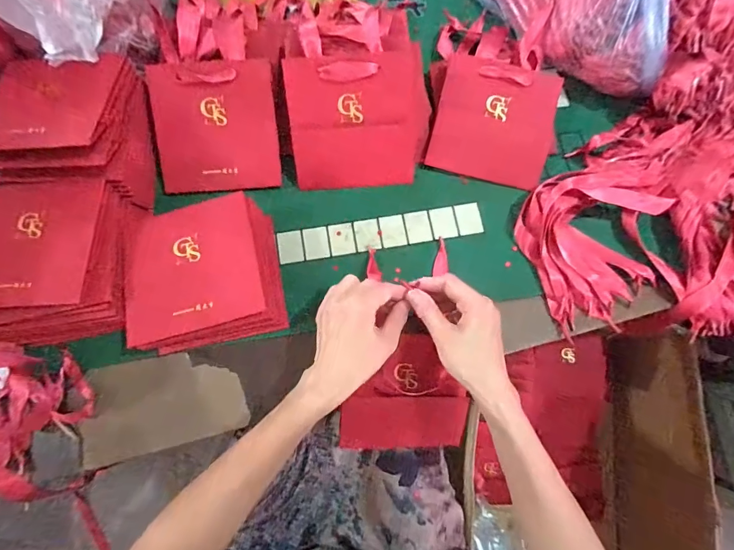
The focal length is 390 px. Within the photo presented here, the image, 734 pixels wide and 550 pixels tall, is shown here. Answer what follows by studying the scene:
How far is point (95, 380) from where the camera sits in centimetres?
41.9

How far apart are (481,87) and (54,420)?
60.8 cm

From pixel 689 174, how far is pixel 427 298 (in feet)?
1.159

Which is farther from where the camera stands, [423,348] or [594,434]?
[594,434]

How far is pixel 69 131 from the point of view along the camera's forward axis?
38.0cm

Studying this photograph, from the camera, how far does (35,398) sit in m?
0.397

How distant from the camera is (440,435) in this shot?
435mm

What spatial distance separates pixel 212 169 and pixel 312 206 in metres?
0.126

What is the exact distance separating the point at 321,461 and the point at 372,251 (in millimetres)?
267

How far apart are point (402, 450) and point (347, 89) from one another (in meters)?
0.420

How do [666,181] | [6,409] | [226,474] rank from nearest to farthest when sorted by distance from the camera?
[226,474] < [6,409] < [666,181]

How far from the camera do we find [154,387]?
45.7cm

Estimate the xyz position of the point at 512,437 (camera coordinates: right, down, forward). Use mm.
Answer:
(127, 142, 334)

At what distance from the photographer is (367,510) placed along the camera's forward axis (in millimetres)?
486

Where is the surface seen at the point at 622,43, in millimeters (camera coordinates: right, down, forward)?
(291, -263, 453)

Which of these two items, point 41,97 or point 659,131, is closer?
point 41,97

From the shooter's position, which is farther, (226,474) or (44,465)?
(44,465)

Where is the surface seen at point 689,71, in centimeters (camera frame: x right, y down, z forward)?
(36.2, -22.7, 44.5)

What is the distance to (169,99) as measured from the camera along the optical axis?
0.443m

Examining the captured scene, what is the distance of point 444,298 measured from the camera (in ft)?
1.291

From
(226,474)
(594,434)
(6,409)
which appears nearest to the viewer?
(226,474)

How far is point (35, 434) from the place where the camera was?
0.395 m

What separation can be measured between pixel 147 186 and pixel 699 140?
667 millimetres
